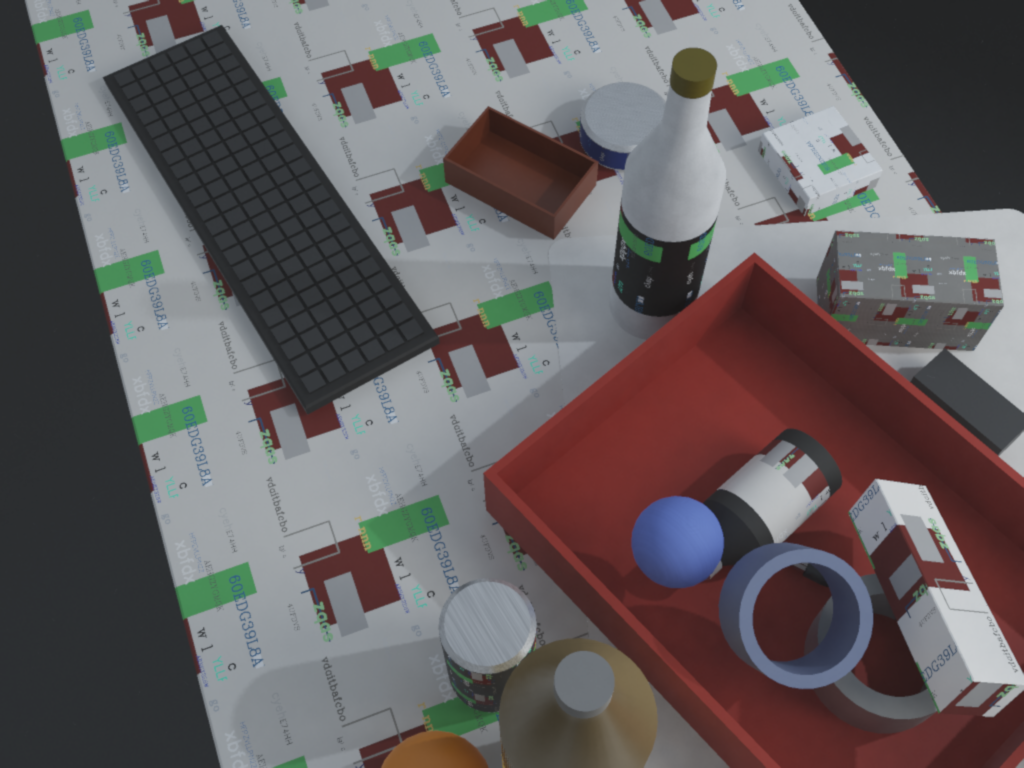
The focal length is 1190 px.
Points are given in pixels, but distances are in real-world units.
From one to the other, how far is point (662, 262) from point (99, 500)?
4.189 ft

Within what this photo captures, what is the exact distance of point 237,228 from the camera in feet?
3.542

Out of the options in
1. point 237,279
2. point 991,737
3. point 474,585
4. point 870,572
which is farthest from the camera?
point 237,279

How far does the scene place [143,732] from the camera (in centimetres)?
173.3

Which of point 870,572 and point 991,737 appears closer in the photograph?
point 991,737

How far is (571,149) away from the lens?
1.095 metres

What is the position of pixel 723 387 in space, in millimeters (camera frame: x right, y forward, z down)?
(180, 1014, 3)

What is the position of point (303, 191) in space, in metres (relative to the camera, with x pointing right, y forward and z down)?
(-0.193, 1.102, -0.178)

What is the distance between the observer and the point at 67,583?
1840 mm

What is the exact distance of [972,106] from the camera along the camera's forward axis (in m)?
2.268

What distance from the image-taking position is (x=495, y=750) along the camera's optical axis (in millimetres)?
878

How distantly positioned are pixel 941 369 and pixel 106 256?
741mm

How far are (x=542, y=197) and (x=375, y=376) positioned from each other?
0.239 metres

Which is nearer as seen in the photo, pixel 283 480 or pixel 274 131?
pixel 283 480

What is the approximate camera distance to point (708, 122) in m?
1.154

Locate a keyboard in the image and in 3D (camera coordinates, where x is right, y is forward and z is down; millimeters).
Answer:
(270, 219), at (-220, 1084, -150)

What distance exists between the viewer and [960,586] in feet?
2.716

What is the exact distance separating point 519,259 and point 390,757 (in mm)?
462
